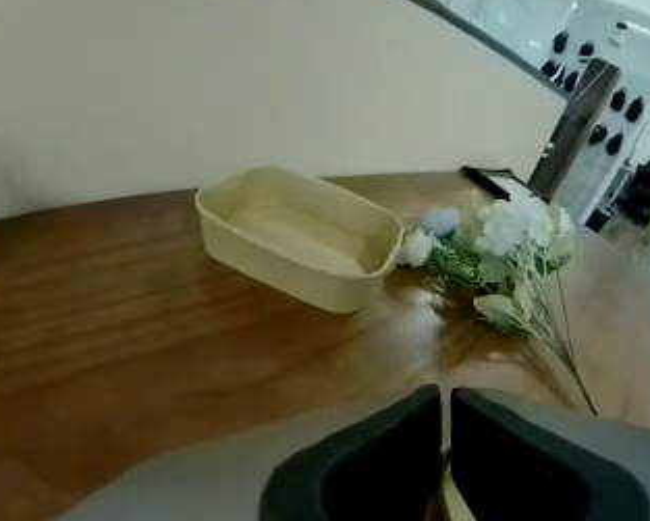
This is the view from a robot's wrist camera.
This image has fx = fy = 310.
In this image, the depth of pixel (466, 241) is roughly 288 mm.
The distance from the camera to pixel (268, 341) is 223 mm.
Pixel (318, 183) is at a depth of 317 mm.
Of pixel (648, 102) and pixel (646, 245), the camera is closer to pixel (648, 102).
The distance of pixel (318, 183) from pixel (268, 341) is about 165 mm.
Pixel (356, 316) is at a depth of 251 mm.
